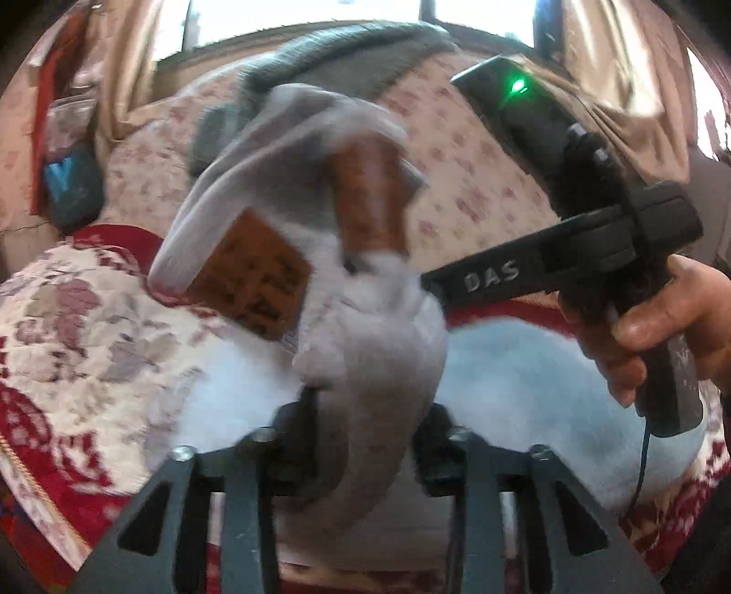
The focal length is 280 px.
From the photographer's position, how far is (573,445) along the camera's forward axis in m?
0.153

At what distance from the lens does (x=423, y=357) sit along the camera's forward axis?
0.290 ft

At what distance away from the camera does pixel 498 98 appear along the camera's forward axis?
0.076 metres

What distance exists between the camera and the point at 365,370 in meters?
0.085

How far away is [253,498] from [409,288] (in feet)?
0.269

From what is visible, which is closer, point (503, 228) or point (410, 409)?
point (410, 409)

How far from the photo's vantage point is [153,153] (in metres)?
0.465

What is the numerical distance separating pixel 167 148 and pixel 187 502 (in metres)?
0.734

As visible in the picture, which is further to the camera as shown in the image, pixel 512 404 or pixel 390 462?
pixel 512 404

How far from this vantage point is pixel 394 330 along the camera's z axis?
0.087m

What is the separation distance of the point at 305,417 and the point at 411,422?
0.037 meters

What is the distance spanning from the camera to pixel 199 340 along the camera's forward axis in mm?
325

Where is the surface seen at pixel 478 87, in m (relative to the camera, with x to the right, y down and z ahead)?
(0.045, -0.087, 0.079)

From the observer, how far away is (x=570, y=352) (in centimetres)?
23.5

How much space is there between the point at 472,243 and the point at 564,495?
45.6 cm

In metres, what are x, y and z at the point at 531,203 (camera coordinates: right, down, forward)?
(0.337, -0.208, 0.461)

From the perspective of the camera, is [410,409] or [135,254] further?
[135,254]

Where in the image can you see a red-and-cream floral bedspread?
(69, 320)
